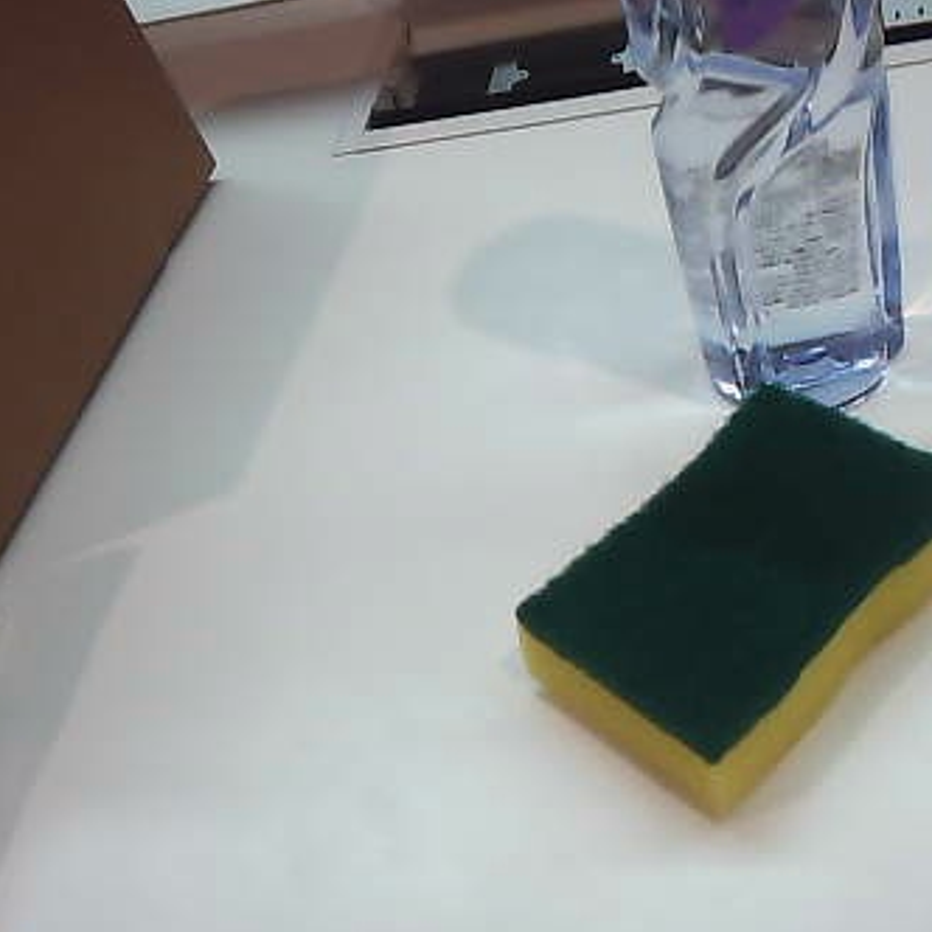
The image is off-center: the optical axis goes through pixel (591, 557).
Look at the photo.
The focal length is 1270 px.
How is the sponge positioned relative to the camera? Give its x, y, z in millimetres, where the axes are x right, y down, z forward.
Answer: (27, 18, 309)
